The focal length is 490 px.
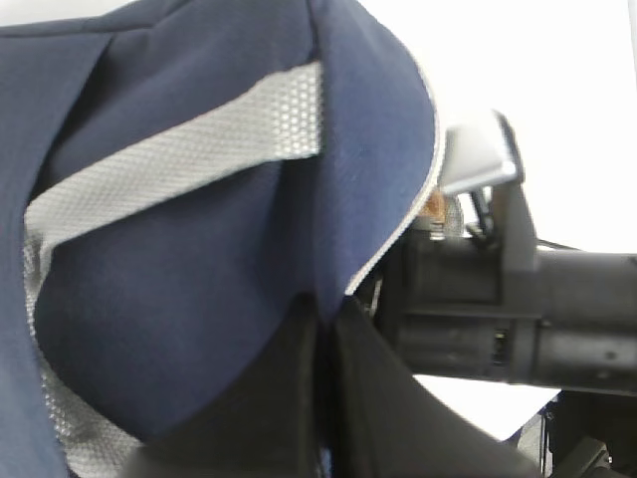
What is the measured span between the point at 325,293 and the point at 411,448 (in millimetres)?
52

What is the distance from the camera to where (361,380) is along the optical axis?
3.12 inches

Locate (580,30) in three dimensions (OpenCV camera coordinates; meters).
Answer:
(0.306, -0.224, 0.576)

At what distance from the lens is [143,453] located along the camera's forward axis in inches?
2.18

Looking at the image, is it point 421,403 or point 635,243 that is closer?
point 421,403

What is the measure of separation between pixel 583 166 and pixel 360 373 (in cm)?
59.7

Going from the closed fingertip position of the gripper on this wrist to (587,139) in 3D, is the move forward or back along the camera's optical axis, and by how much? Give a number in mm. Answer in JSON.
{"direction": "forward", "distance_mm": 469}

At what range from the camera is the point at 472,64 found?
0.483 m

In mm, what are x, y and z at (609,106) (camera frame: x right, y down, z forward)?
(361, -145, 614)

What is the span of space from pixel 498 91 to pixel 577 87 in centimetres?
14.3

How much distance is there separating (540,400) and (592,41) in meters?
0.425

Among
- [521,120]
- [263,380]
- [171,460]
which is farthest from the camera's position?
[521,120]

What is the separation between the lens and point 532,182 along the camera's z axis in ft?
1.755

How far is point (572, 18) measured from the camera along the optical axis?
22.36 inches

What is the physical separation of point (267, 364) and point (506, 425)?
1.708 ft

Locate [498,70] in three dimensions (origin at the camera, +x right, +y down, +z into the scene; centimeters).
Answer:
(18.3, -15.5, 50.1)

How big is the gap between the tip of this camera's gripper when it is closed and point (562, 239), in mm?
526

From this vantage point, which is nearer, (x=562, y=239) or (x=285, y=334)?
(x=285, y=334)

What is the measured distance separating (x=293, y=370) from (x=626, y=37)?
727 mm

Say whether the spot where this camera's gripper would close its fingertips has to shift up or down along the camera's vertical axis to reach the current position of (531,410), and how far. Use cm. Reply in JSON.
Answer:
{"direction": "down", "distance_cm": 17.6}

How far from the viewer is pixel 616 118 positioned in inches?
24.51

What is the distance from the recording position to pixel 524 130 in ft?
1.722

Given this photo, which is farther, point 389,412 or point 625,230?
point 625,230

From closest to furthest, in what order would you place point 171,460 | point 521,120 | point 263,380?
point 171,460 < point 263,380 < point 521,120

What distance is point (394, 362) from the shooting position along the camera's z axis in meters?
0.086

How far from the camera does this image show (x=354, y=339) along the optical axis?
94mm

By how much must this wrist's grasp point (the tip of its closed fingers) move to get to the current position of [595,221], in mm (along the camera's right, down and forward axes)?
(336, -33, 482)
